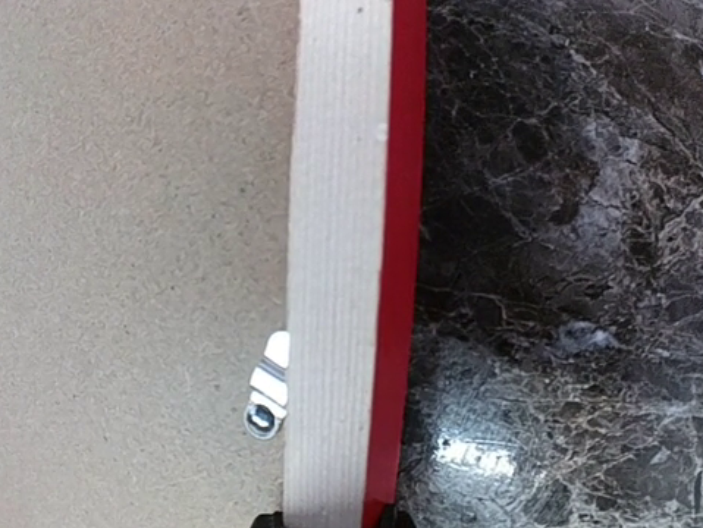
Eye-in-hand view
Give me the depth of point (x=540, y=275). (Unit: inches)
approx. 5.0 in
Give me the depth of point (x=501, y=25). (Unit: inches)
approx. 4.6 in
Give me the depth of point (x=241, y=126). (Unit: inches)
approx. 4.9 in
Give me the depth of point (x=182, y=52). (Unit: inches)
approx. 4.9 in
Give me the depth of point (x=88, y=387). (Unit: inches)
approx. 6.0 in
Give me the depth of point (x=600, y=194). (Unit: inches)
approx. 4.6 in
